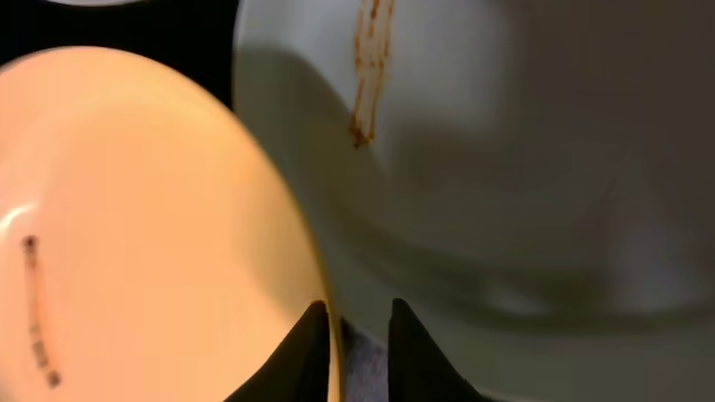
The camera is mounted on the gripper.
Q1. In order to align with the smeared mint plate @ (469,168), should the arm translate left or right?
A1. right

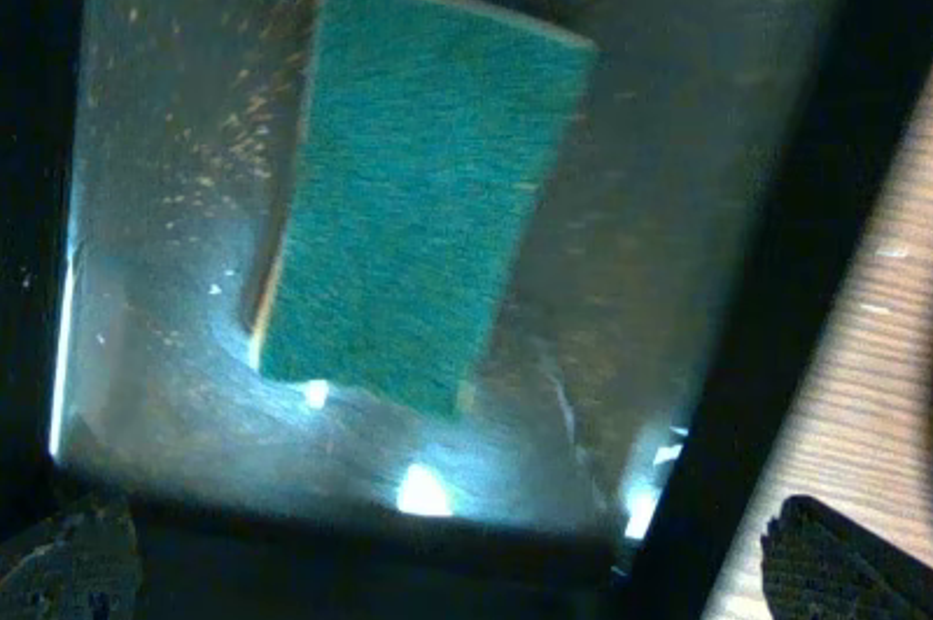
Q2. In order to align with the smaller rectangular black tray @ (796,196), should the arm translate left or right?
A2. right

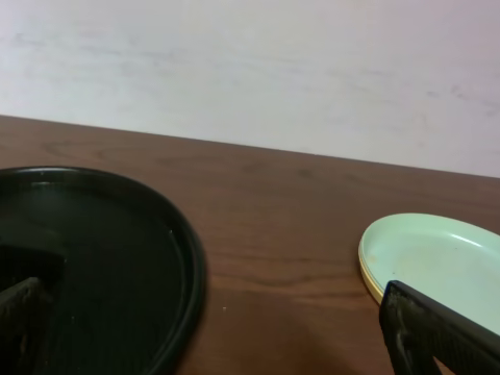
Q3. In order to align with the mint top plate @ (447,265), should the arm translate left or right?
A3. right

